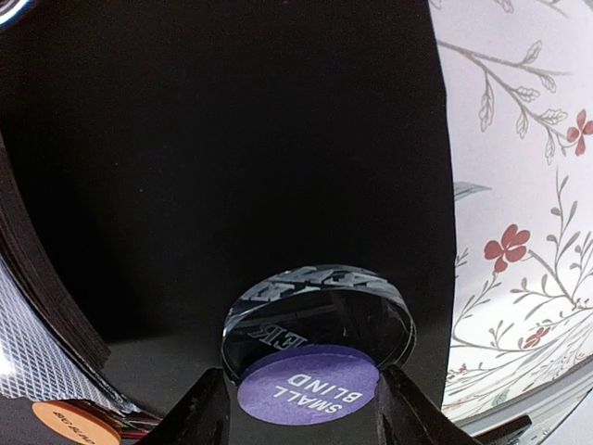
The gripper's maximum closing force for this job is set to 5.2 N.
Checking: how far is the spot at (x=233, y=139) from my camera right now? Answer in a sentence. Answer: Its depth is about 6.4 cm.
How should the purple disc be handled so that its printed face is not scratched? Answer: Grip it gently by the edges.
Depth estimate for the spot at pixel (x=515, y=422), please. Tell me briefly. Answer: Looks like 18.4 cm.
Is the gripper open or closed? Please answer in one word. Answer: Open
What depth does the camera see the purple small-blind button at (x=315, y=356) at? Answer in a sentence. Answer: It's 7.9 cm away.
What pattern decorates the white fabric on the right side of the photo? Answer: Red flowers with leafy stems.
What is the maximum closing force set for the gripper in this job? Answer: The maximum closing force is set to 5.2 N.
